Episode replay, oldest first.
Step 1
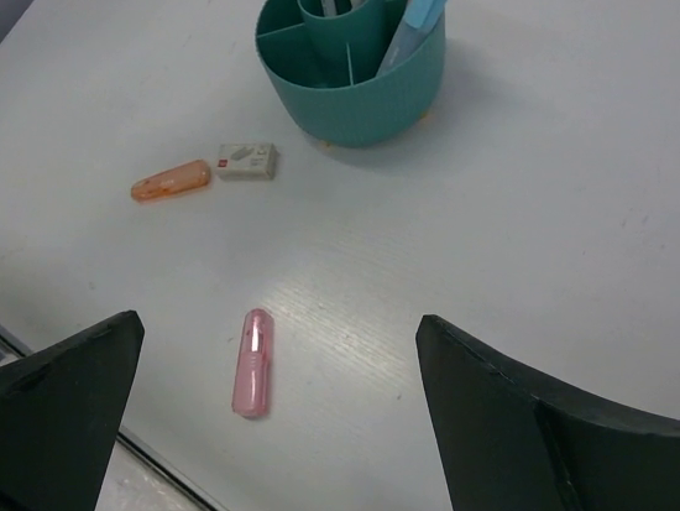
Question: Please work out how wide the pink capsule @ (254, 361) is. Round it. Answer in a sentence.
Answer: I'd estimate 1 in.

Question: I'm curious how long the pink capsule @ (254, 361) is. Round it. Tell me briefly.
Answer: About 3 in, I think.

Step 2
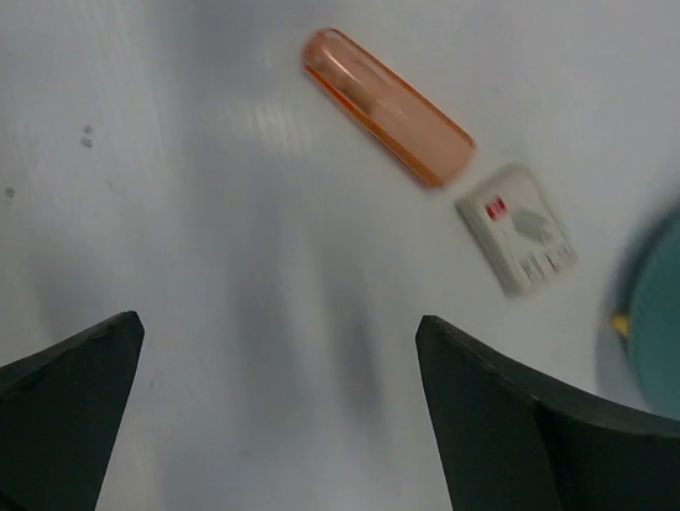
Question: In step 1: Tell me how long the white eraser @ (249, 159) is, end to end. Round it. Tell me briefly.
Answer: Approximately 2 in.

